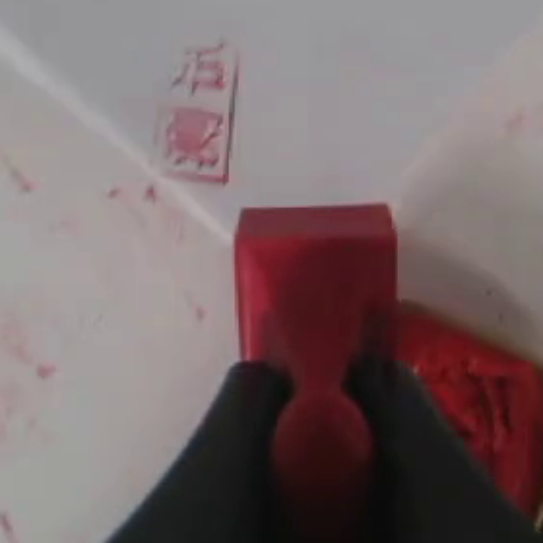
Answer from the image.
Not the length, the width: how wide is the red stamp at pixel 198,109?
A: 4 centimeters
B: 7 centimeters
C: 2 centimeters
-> C
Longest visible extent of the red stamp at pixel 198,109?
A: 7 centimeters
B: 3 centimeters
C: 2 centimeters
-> B
